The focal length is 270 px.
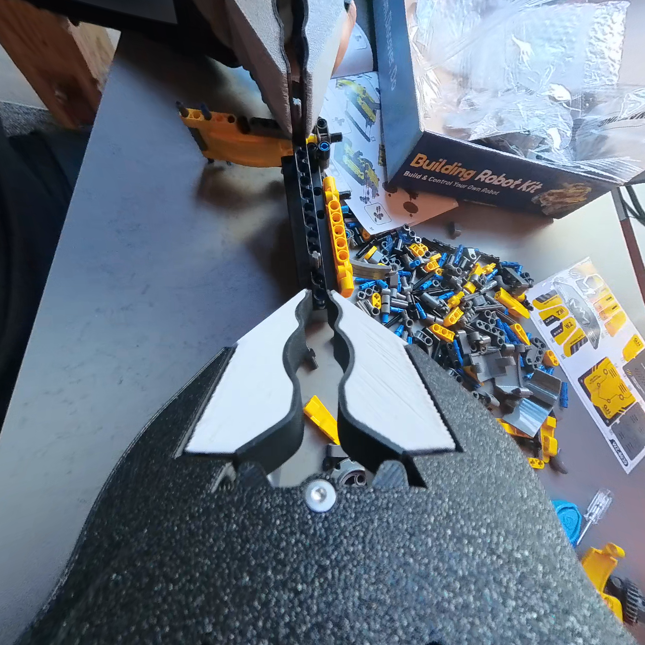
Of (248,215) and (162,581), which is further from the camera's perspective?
(248,215)

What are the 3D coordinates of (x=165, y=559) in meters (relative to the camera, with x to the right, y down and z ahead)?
(-0.025, 0.038, 0.043)

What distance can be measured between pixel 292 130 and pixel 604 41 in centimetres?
40.2

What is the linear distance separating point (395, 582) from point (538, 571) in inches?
0.91

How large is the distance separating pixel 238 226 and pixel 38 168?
0.715ft

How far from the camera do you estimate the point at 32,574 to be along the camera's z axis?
0.481 ft

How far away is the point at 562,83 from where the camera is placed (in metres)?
0.282

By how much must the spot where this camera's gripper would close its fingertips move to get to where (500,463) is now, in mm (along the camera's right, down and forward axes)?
(41, 46, -91)

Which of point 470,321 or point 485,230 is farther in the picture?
point 485,230

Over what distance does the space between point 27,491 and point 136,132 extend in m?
0.265

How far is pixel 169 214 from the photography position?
21.5 cm

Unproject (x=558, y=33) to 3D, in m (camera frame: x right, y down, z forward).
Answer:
(0.254, -0.312, 0.292)

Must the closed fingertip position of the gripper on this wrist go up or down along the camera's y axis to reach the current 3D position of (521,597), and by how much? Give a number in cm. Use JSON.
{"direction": "down", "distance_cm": 5.5}

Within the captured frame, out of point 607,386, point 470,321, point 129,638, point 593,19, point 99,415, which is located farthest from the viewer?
point 593,19

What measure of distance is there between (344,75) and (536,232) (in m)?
0.275

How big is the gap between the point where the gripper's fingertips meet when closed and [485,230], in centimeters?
23.8

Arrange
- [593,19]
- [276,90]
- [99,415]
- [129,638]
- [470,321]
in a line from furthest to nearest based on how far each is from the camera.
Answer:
[593,19], [470,321], [99,415], [276,90], [129,638]

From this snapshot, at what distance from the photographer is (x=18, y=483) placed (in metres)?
0.155

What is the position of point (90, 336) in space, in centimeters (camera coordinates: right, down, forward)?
(-15.5, 0.9, 18.1)

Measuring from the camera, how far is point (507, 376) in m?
0.244

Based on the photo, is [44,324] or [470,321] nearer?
[44,324]

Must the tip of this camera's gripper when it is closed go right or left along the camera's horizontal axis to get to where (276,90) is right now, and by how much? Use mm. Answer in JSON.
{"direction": "left", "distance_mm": 24}

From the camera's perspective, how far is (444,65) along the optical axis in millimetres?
320

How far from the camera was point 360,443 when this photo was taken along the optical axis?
0.070 m

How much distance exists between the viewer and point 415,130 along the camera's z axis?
0.715ft

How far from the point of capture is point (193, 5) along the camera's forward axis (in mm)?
214

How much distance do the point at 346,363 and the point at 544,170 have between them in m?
0.280
